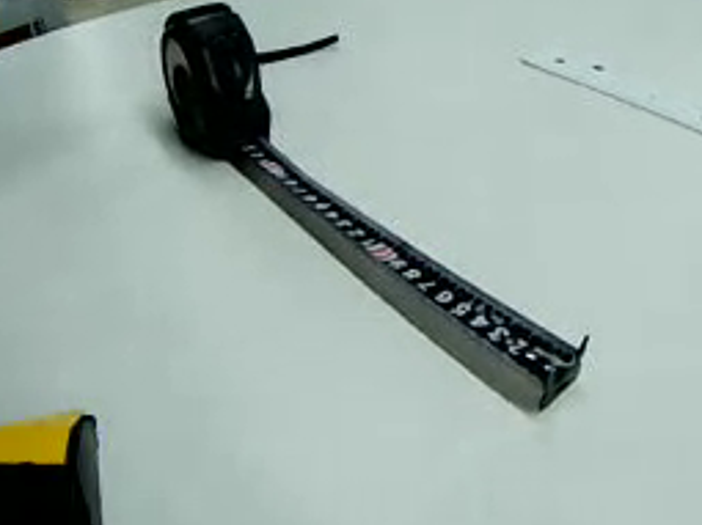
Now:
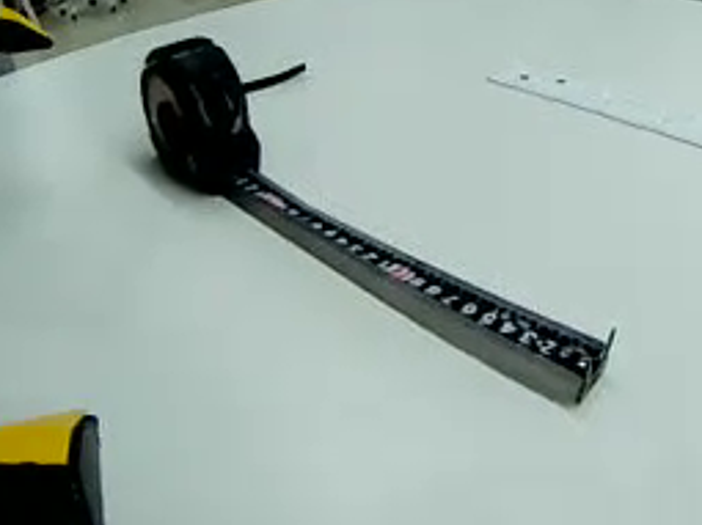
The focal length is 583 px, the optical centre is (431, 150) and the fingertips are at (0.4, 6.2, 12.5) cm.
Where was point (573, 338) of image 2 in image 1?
[545, 340]
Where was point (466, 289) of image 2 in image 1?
[445, 276]
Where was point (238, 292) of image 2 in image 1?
[224, 259]
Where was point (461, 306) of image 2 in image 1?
[436, 293]
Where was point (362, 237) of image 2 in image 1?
[352, 213]
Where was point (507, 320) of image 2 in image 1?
[481, 313]
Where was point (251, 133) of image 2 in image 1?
[263, 101]
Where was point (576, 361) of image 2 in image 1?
[543, 365]
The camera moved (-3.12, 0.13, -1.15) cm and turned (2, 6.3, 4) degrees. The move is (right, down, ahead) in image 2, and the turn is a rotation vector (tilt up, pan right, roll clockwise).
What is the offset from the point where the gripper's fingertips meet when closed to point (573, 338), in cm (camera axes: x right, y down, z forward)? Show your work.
Match in image 1: (545, 340)
Lens distortion: small
Corrected for the turn = (545, 340) rotated by (-2, -6.3, -4) degrees = (494, 353)
Shift in x = 494 − 573 = -79 px
Pixels from centre = 494 − 431 = 63 px
Depth = (focal length × move right − pixels from centre × move ahead) ÷ shift = (583 × (-3.12) − 63 × (-1.15)) ÷ (-79) = (-1818.96 − (-72.45)) ÷ (-79) = -1746.51 ÷ (-79) = 22.1 cm
Right of the camera ≈ 5.7 cm
Down from the camera ≈ 7.6 cm
From the fingertips = (right, down, depth) − fingertips = (5.7, 7.6, 22.1) − (0.4, 6.2, 12.5) = (5.3, 1.4, 9.6) cm
Would closing now pinch that exact spot? no
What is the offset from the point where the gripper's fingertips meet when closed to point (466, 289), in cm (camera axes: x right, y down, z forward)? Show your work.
Match in image 1: (445, 276)
Lens distortion: small
Corrected for the turn = (445, 276) rotated by (-2, -6.3, -4) degrees = (390, 299)
Shift in x = 390 − 466 = -76 px
Pixels from centre = 390 − 431 = -41 px
Depth = (focal length × move right − pixels from centre × move ahead) ÷ shift = (583 × (-3.12) − (-41) × (-1.15)) ÷ (-76) = (-1818.96 − 47.15) ÷ (-76) = -1866.11 ÷ (-76) = 24.6 cm
Right of the camera = (x − centre x) × depth ÷ focal length = (466 − 431) × 24.6 ÷ 583 = 1.5 cm
Down from the camera = (y − centre y) × depth ÷ focal length = (289 − 150) × 24.6 ÷ 583 = 5.9 cm
From the fingertips = (right, down, depth) − fingertips = (1.5, 5.9, 24.6) − (0.4, 6.2, 12.5) = (1.1, -0.3, 12.1) cm
Would closing now pinch that exact spot? no
